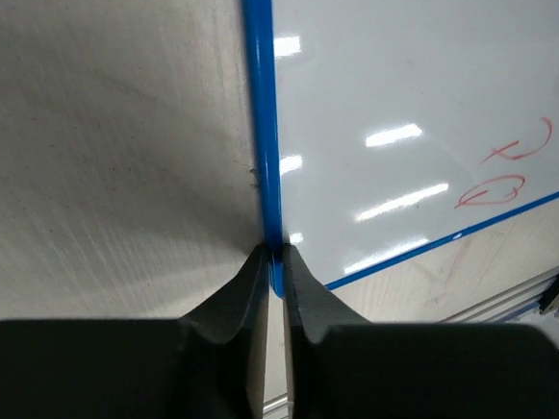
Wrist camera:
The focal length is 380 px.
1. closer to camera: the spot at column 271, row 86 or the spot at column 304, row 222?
the spot at column 271, row 86
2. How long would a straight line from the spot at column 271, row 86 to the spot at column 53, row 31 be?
approximately 52 mm
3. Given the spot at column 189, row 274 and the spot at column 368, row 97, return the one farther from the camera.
the spot at column 189, row 274
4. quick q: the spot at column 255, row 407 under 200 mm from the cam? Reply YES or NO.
YES
